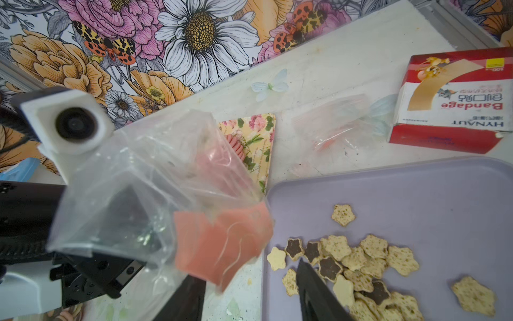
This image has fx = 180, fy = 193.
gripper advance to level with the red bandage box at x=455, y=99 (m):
0.189
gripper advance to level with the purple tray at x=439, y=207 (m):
0.119
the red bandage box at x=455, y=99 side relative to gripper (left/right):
right
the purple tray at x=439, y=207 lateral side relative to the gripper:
right
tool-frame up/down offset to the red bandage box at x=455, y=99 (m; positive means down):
-0.058
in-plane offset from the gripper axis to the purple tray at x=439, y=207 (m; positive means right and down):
[0.233, 0.054]
